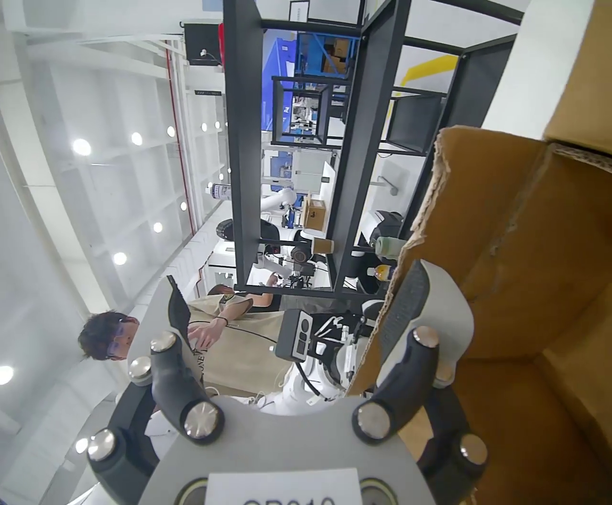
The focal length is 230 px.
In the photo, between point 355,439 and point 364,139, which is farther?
point 364,139

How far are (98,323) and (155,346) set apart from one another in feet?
3.508

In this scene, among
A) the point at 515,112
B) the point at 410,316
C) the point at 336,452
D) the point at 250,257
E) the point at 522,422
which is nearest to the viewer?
the point at 336,452

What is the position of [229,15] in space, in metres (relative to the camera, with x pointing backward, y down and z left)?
(-0.420, -0.476, 0.139)

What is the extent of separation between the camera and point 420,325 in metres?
0.075

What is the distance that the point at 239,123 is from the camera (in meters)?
0.543

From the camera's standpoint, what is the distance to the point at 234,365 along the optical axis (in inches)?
32.82

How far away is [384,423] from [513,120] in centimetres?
45.0

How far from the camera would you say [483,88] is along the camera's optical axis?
0.607 m

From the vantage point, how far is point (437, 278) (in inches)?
3.38

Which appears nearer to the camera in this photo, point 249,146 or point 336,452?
point 336,452

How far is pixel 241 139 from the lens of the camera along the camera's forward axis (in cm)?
56.0

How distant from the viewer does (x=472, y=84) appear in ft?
2.146

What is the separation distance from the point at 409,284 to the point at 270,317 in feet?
2.989

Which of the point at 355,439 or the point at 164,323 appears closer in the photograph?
the point at 355,439

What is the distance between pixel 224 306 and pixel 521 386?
902 millimetres

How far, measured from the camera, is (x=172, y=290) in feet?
0.335

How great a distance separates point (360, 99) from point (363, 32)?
0.163 m

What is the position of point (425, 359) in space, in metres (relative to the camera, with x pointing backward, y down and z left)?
(-0.067, 0.031, -0.037)

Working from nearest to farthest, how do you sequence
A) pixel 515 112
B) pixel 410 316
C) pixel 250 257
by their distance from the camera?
pixel 410 316
pixel 515 112
pixel 250 257

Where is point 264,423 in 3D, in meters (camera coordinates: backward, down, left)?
(-0.057, 0.042, 0.009)

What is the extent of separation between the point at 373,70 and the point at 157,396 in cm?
69.3

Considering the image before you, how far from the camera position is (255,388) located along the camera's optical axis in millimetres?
782
